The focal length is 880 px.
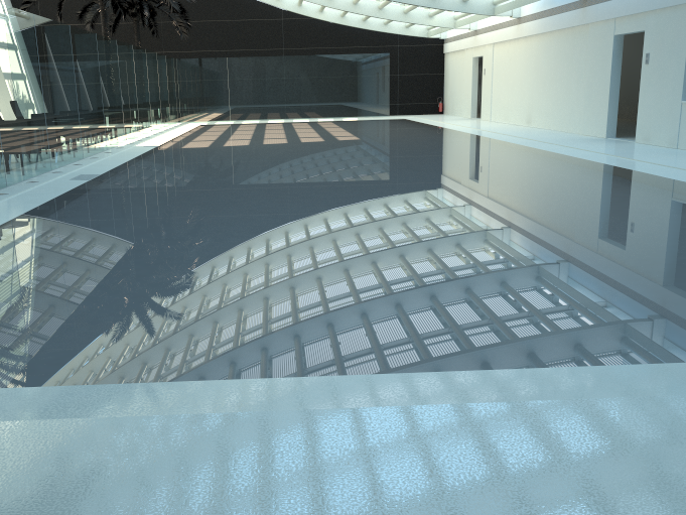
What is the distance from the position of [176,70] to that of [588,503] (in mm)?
38098

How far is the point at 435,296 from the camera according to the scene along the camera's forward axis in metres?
5.95

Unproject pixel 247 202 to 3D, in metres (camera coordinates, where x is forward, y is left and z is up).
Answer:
(11.33, 1.22, 0.69)

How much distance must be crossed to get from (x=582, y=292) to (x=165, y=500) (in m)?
3.87

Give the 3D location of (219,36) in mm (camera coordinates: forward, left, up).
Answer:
(40407, 5513, 9644)

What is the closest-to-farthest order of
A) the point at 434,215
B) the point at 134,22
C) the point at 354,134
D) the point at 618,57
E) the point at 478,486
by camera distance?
the point at 478,486 → the point at 434,215 → the point at 618,57 → the point at 354,134 → the point at 134,22

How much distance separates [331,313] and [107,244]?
3567 mm

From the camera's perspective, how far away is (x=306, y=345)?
4.85 metres

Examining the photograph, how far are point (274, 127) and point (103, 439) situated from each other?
30513mm

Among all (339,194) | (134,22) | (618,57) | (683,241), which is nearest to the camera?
(683,241)

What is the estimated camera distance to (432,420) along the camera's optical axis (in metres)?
3.57

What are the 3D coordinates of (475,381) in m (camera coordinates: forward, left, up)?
(4.16, -0.63, -0.59)

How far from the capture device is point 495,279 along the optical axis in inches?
254

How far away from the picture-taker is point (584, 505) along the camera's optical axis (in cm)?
280

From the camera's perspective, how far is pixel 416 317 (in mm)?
5406

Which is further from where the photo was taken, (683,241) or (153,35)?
(153,35)

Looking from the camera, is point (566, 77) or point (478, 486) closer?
point (478, 486)

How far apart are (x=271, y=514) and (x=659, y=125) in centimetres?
1747

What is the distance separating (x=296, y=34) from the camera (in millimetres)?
40670

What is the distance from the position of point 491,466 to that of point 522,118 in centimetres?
2662

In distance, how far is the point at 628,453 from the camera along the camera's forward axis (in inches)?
127

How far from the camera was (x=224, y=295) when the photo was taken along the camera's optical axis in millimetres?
6099

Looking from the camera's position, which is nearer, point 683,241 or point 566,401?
point 566,401
